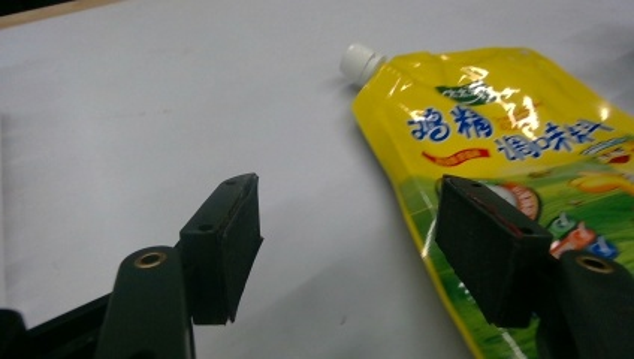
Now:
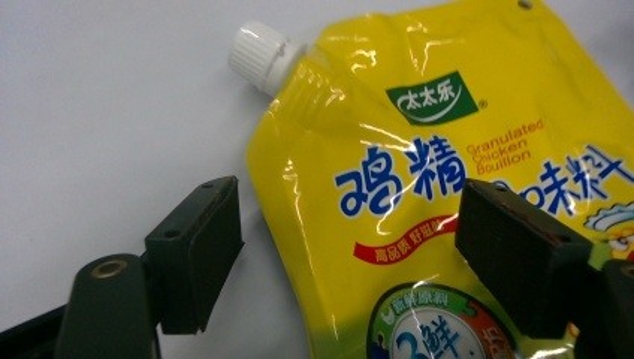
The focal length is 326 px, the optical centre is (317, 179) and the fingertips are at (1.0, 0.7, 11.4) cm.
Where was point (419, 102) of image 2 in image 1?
[457, 95]
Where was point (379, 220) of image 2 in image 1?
[436, 144]
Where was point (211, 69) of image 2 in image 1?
[322, 78]
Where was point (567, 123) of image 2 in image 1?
[561, 107]
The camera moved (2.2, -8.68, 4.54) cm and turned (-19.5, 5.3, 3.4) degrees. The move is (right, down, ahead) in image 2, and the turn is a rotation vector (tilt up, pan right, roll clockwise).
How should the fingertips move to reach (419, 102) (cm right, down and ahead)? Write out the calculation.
Match in image 1: (457, 95)
Lens distortion: small
With the camera's turn undone = (457, 95) rotated by (19.5, -5.3, -3.4) degrees = (433, -43)
Shift in y = -43 - 102 = -145 px
Pixels from centre = -43 - 179 = -222 px
Depth = (focal length * move down - pixels from centre * move ahead) / shift = (326 * (-8.68) - (-222) * 4.54) / (-145) = (-2829.68 - (-1007.88)) / (-145) = -1821.8 / (-145) = 12.6 cm
Right of the camera = (x - centre x) * depth / focal length = (419 - 317) * 12.6 / 326 = 3.9 cm
Down from the camera = (y - centre y) * depth / focal length = (102 - 179) * 12.6 / 326 = -3.0 cm
From the fingertips = (right, down, depth) - fingertips = (3.9, -3.0, 12.6) - (1.0, 0.7, 11.4) = (2.9, -3.7, 1.2) cm
Between the fingers? no
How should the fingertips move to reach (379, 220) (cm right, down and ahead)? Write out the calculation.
Match in image 1: (436, 144)
Lens distortion: small
With the camera's turn undone = (436, 144) rotated by (19.5, -5.3, -3.4) degrees = (407, 19)
Shift in y = 19 - 220 = -201 px
Pixels from centre = 19 - 179 = -160 px
Depth = (focal length * move down - pixels from centre * move ahead) / shift = (326 * (-8.68) - (-160) * 4.54) / (-201) = (-2829.68 - (-726.4)) / (-201) = -2103.28 / (-201) = 10.5 cm
Right of the camera = (x - centre x) * depth / focal length = (379 - 317) * 10.5 / 326 = 2.0 cm
Down from the camera = (y - centre y) * depth / focal length = (220 - 179) * 10.5 / 326 = 1.3 cm
From the fingertips = (right, down, depth) - fingertips = (2.0, 1.3, 10.5) - (1.0, 0.7, 11.4) = (1.0, 0.6, -0.9) cm
Between the fingers? yes
